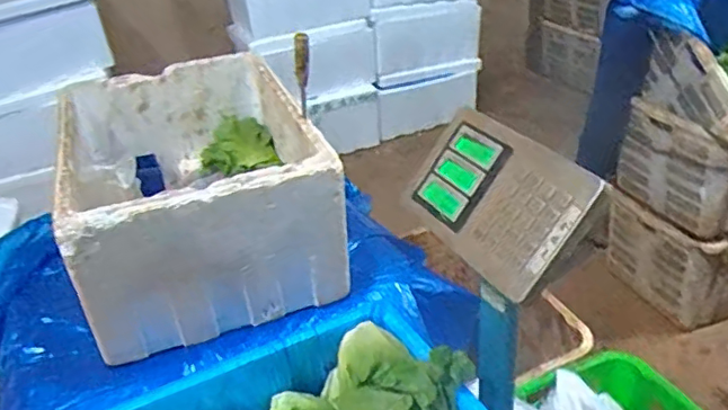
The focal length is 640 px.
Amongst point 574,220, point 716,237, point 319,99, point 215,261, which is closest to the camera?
point 574,220

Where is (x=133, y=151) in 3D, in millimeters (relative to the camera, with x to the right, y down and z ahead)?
(-543, -126, 1503)

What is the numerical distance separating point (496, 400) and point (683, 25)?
44.25 inches

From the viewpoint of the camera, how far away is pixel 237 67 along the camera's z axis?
1423mm

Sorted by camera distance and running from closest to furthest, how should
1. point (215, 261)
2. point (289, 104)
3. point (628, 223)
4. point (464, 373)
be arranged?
point (464, 373)
point (215, 261)
point (289, 104)
point (628, 223)

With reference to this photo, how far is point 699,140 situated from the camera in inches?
64.46

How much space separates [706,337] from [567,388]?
29.37 inches

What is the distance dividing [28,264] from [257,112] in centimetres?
57.3

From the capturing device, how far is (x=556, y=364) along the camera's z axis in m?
1.44

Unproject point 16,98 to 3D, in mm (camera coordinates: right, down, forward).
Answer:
(-1320, -404, 2422)

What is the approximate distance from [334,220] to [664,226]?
122.4cm

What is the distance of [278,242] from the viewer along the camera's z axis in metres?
1.05

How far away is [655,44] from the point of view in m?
1.63

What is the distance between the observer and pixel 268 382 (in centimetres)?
90.8

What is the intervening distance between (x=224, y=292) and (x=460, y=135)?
19.70 inches

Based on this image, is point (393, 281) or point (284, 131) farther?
point (284, 131)

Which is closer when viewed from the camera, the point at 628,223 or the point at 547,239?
the point at 547,239

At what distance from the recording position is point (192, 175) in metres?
1.42

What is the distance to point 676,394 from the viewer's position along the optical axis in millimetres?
1422

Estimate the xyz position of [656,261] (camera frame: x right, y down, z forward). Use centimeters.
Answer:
(88.4, 17.2, 192.7)

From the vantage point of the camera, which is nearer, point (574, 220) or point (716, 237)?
point (574, 220)

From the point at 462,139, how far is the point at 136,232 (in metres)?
0.50

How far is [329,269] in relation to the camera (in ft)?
3.67
